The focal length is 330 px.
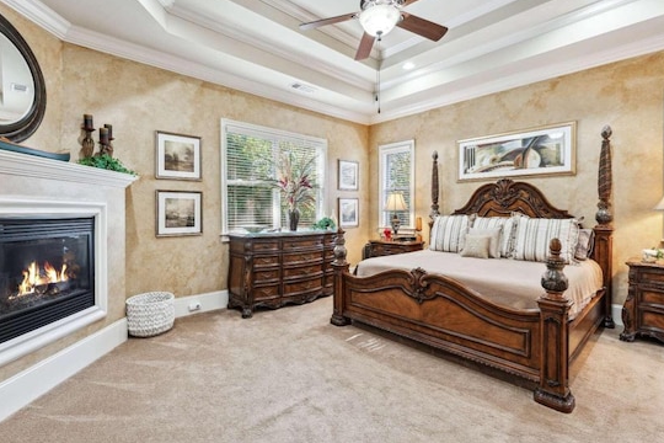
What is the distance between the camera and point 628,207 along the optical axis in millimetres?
3684

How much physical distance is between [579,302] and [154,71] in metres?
4.60

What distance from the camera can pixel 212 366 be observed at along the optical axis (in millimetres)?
2597

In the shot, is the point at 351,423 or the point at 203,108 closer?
the point at 351,423

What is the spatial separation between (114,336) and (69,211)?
1.22 metres

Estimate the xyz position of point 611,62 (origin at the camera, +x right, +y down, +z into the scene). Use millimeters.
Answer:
(2983, -1715, 3706)

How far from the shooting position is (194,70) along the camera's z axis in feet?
12.4

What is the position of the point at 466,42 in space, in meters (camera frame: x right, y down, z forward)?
(1.58, -2.14, 4.00)

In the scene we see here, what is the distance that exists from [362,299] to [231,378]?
58.9 inches

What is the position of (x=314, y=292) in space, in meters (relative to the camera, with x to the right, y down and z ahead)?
(-0.26, 0.95, 4.45)

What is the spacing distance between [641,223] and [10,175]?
18.1 feet

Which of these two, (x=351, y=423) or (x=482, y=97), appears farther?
(x=482, y=97)

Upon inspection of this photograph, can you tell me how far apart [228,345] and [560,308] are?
261 cm

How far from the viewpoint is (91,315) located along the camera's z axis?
2.66m

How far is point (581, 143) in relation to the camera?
394cm

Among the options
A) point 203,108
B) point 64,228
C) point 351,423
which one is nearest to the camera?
point 351,423

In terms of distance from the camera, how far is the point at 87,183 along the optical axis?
2606mm

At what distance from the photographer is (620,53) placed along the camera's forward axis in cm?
363

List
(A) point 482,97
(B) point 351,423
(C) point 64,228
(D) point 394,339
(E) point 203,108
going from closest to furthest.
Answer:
(B) point 351,423, (C) point 64,228, (D) point 394,339, (E) point 203,108, (A) point 482,97

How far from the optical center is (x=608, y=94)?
3743 mm

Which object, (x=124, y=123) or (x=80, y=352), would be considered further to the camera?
(x=124, y=123)

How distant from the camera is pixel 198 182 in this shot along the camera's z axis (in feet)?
12.8

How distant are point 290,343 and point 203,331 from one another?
97cm
